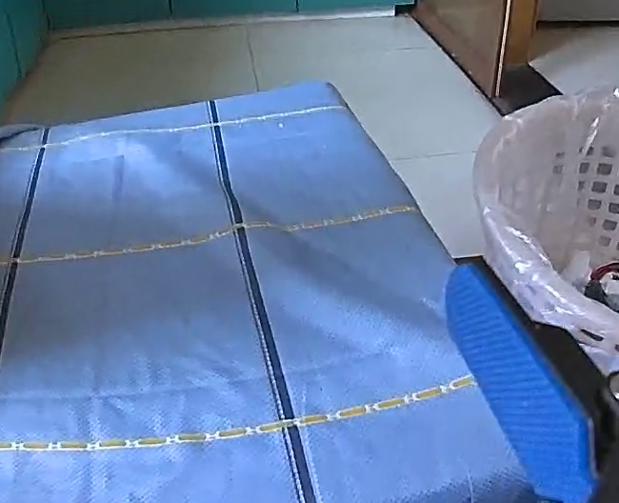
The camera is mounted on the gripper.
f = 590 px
**Question:** Depth of the spot at pixel (382,79) from the viewer?
[A] 14.768 m
[B] 3.225 m
[C] 1.507 m
[D] 6.902 m
**Answer:** C

**Question:** Is the blue cloth-covered desk @ (153,346) out past 0.2 m from the camera?
[A] Yes
[B] No
**Answer:** A

**Question:** Using depth, how far is the blue cloth-covered desk @ (153,346) from the spot at pixel (411,7)?
[A] 3.919 m
[B] 1.828 m
**Answer:** B

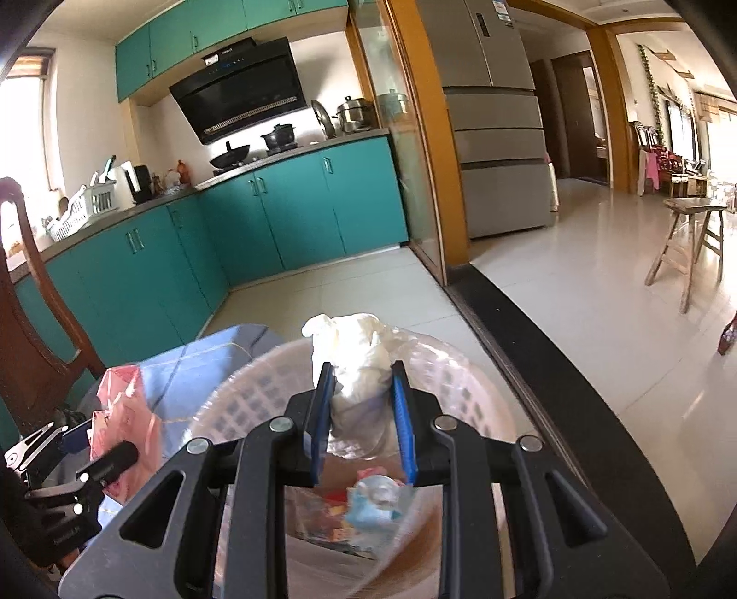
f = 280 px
**Question:** Depth of the fridge @ (497,138) from the viewer?
[A] 1.367 m
[B] 0.894 m
**Answer:** A

**Question:** Is the white crumpled tissue wad @ (354,364) out past 0.067 m from the camera?
[A] No
[B] Yes
**Answer:** B

**Question:** Using depth, how far is the white crumpled tissue wad @ (354,364) from the basket @ (474,387)?
[A] 0.143 m
[B] 0.090 m
**Answer:** A

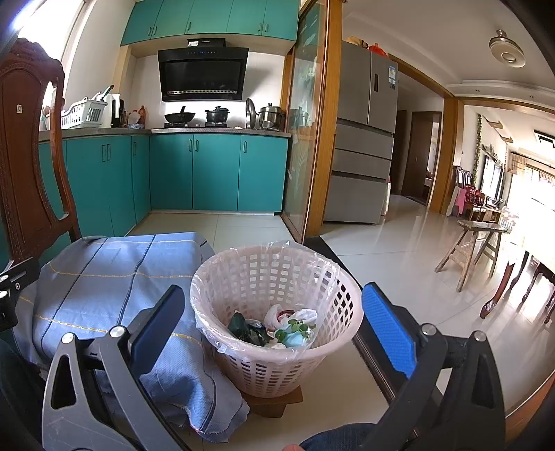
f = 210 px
**Question:** Depth of the spot at pixel (280,207) from the viewer?
[A] 1.024 m
[B] 3.901 m
[C] 7.616 m
[D] 1.998 m
**Answer:** D

**Question:** Is the spot at pixel (115,100) out past 2.2 m from the camera?
[A] No
[B] Yes
**Answer:** A

**Question:** Using depth, how far is the spot at pixel (259,98) from the spot at pixel (375,79)?
[A] 0.593 m
[B] 1.222 m
**Answer:** B

